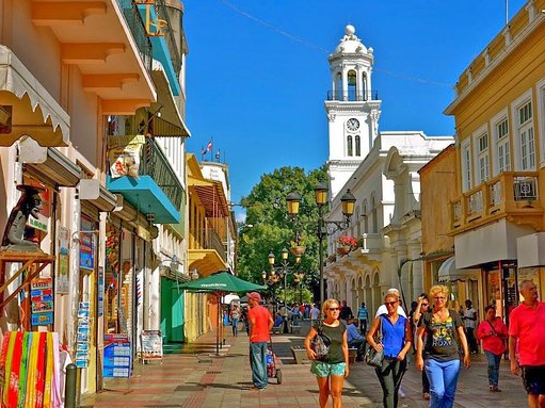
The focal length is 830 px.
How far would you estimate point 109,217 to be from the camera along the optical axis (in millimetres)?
15889

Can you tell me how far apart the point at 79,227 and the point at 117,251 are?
5.84 metres

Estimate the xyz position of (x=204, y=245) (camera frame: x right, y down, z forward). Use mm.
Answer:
(-3348, 2040, 40995)

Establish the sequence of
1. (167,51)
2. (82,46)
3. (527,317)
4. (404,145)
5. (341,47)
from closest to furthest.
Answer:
(527,317), (82,46), (167,51), (404,145), (341,47)

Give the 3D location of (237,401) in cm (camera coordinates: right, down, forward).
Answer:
(-55, 309, 1309)

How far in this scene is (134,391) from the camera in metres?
14.3

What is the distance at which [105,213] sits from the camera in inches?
587

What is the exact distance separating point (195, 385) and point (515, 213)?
8.63 m

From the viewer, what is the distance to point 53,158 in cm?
943

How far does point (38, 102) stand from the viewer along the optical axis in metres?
6.84

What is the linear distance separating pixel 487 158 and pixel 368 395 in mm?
11592

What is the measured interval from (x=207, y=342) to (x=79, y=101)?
22.2m

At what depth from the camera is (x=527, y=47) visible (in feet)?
64.4

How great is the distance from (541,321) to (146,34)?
784cm

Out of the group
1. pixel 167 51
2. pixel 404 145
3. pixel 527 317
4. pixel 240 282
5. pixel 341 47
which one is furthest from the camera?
pixel 341 47

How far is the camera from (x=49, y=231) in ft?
35.6

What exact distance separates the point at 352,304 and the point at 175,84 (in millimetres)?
35942

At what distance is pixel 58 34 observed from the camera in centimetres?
1061

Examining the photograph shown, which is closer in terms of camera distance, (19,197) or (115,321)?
(19,197)

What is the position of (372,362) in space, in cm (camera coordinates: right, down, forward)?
(117, 186, 978)

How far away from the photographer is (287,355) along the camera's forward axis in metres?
24.4

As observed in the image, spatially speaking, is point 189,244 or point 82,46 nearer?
point 82,46

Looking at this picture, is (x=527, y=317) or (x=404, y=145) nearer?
(x=527, y=317)
